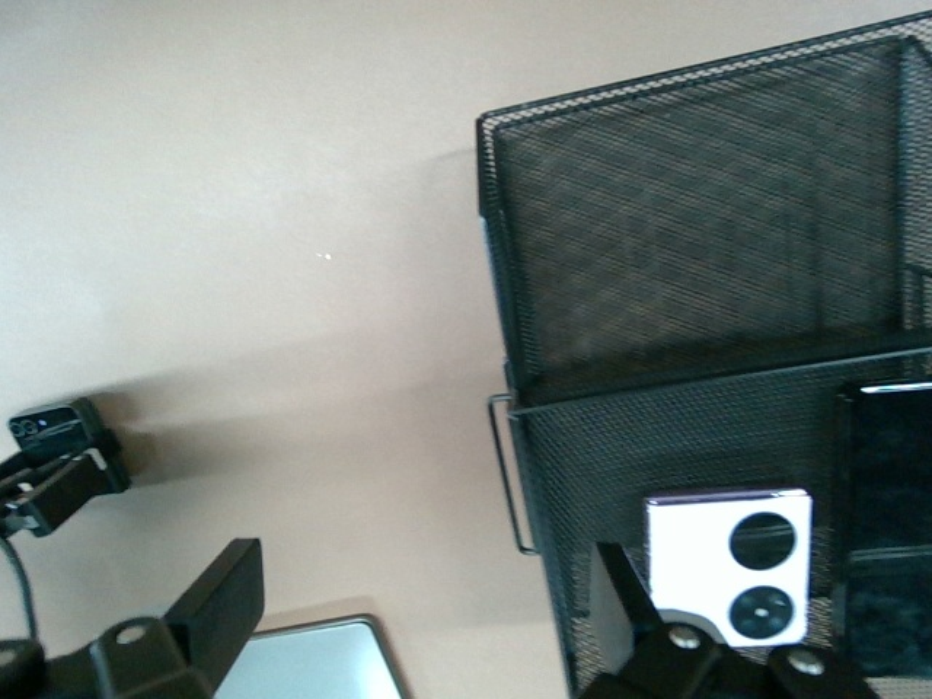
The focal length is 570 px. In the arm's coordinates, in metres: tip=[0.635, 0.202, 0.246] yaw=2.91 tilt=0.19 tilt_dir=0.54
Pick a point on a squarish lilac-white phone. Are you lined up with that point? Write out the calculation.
Squarish lilac-white phone: pixel (728, 564)
Spot straight below the gripper: (497, 351)
Offset right in the image ≈ 0.124 m
Offset up in the image ≈ -0.069 m
Image right, in the arm's axes = (cos(yaw), sin(yaw)) = (cos(2.91), sin(2.91)) = (-0.973, 0.230)
Image up, in the arm's axes = (-sin(yaw), cos(yaw)) = (-0.230, -0.973)
Move = offset right × image right + offset up × image up = 0.124 × (-0.973, 0.230) + (-0.069) × (-0.230, -0.973) = (-0.105, 0.096) m
Target = tip + move = (0.635, 0.202) + (-0.105, 0.096) = (0.530, 0.298) m
Length of the move = √((-0.105)² + 0.096²) = 0.142 m
Lined up (within 0.02 m)? 0.142 ≥ 0.02, so no
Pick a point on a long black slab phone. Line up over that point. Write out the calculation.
Long black slab phone: pixel (887, 510)
Spot straight below the gripper: (497, 351)
Offset right in the image ≈ 0.192 m
Offset up in the image ≈ -0.037 m
Image right, in the arm's axes = (cos(yaw), sin(yaw)) = (cos(2.91), sin(2.91)) = (-0.973, 0.230)
Image up, in the arm's axes = (-sin(yaw), cos(yaw)) = (-0.230, -0.973)
Move = offset right × image right + offset up × image up = 0.192 × (-0.973, 0.230) + (-0.037) × (-0.230, -0.973) = (-0.178, 0.080) m
Target = tip + move = (0.635, 0.202) + (-0.178, 0.080) = (0.457, 0.282) m
Length of the move = √((-0.178)² + 0.080²) = 0.195 m
Lined up to begin with (within 0.02 m)? 0.195 ≥ 0.02, so no
